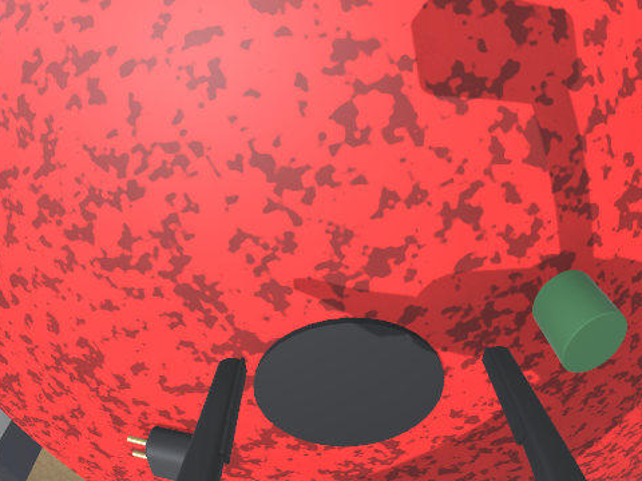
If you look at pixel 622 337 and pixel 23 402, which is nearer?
pixel 622 337

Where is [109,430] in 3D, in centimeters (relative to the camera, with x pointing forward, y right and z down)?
(23.6, -15.2, 13.5)

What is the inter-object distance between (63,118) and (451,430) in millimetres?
271

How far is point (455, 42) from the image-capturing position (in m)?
0.125

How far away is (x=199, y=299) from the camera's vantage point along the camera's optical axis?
0.585ft

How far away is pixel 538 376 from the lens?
0.203m

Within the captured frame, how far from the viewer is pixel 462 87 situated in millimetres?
133

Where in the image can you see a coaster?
(348, 381)

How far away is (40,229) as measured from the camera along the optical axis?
162 millimetres

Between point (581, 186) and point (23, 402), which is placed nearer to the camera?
point (581, 186)

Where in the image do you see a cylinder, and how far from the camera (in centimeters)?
(578, 321), 14.3 centimeters

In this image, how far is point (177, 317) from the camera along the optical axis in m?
0.184

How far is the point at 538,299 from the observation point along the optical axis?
17.3 cm

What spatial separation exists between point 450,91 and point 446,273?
0.256ft

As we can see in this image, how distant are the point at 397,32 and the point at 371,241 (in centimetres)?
8.2

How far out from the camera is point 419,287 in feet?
0.569

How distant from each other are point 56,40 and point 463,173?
0.567 ft

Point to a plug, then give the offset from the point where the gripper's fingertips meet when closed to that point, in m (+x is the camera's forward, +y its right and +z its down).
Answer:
(163, 450), offset (0.090, -0.111, 0.090)

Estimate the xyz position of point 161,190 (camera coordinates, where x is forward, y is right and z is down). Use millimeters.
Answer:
(153, -65, -20)

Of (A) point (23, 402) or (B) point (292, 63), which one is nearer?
(B) point (292, 63)
